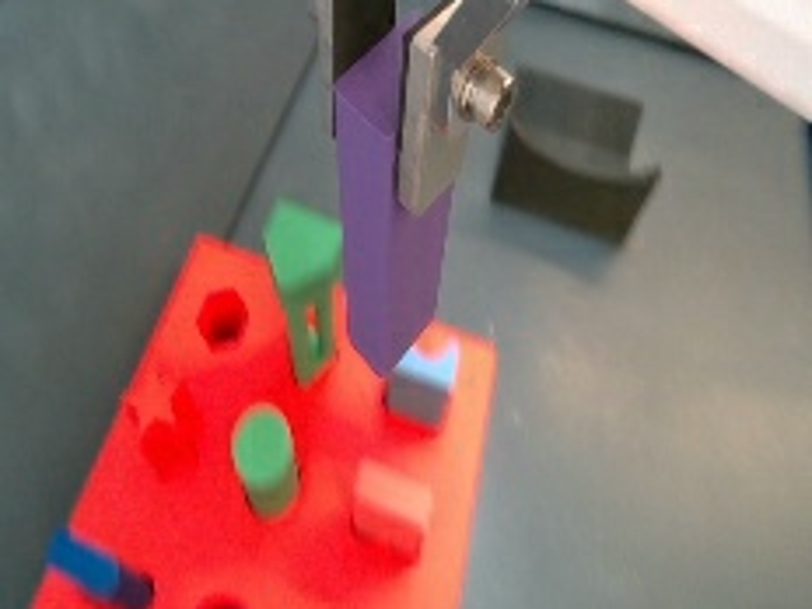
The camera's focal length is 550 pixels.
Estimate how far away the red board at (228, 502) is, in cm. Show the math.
True size ≈ 23.0 cm
Opposite edges: (101, 455), (461, 590)
Size in pixels = √((461 − 101)² + (590 − 455)²) = 384 px
Distance from the camera = focal length × true size / size in pixels = 550 × 23.0 / 384 = 32.9 cm
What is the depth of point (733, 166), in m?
0.521
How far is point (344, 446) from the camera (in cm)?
35.2
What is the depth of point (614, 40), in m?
0.600
